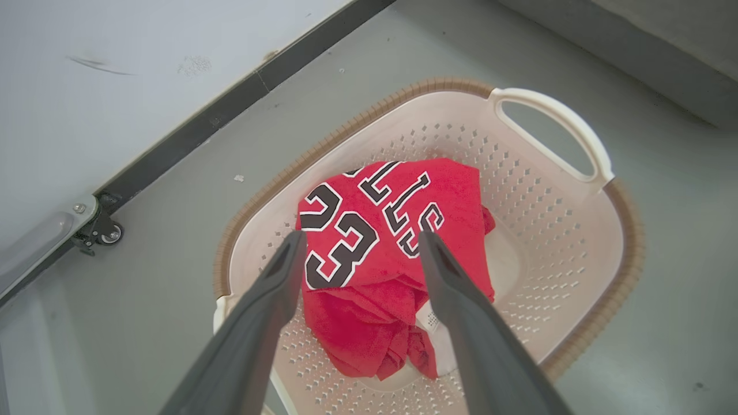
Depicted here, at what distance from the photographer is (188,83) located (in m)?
0.41

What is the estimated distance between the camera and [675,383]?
0.27 m

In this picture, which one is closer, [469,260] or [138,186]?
[469,260]

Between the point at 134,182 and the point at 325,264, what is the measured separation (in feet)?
1.37

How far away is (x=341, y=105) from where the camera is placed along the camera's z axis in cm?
47.2

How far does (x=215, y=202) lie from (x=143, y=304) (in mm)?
173

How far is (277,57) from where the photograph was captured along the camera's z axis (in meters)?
0.47

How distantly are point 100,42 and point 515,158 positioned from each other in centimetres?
46.9

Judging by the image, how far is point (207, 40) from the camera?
1.267 feet

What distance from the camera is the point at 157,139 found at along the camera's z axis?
43.8 centimetres

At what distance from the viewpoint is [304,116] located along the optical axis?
477 mm

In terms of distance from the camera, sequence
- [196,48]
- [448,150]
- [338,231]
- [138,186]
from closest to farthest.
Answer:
[338,231] → [448,150] → [196,48] → [138,186]

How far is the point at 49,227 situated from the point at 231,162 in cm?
26.2

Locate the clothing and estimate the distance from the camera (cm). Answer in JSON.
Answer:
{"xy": [380, 202], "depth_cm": 25.1}

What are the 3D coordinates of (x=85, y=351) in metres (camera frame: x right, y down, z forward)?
(-0.405, 0.216, 0.386)

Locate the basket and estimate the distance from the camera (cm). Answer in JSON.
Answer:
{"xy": [576, 247], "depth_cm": 23.1}

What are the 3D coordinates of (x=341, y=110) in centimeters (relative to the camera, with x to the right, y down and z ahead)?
(-4.4, -14.8, 46.8)

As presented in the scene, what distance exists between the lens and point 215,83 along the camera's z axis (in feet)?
1.44

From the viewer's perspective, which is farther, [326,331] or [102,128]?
[102,128]
